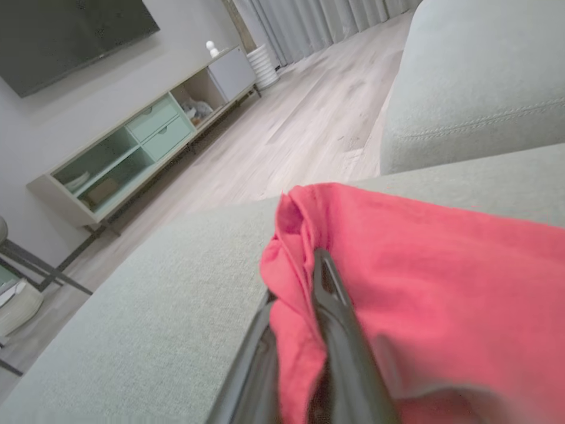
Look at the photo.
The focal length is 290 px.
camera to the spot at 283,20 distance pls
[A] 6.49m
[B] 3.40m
B
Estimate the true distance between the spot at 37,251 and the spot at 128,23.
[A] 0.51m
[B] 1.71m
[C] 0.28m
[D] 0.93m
B
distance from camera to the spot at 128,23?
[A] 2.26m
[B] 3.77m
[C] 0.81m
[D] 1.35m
A
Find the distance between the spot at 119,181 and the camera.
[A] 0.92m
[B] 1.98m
B
